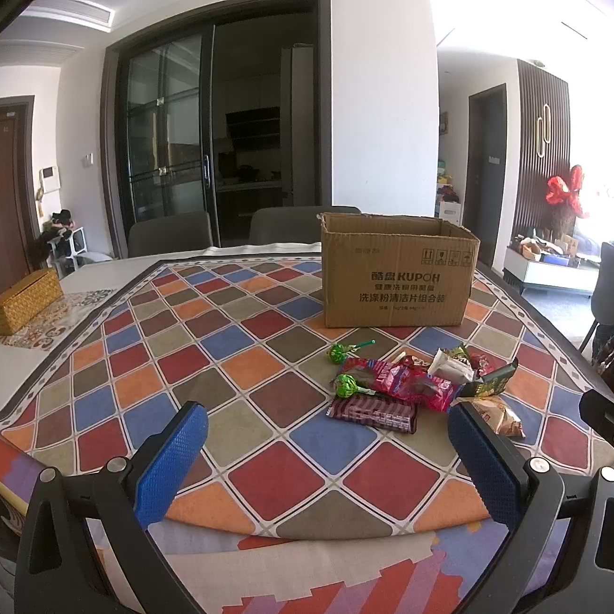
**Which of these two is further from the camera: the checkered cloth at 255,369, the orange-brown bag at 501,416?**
the checkered cloth

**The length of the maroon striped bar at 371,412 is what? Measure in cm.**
9.3 centimeters

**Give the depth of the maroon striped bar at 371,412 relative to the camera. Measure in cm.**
29.2 centimeters

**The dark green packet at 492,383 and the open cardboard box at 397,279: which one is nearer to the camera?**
the dark green packet

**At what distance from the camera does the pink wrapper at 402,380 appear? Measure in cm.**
31.6 centimeters

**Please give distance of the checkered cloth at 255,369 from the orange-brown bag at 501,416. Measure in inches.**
11.7 inches

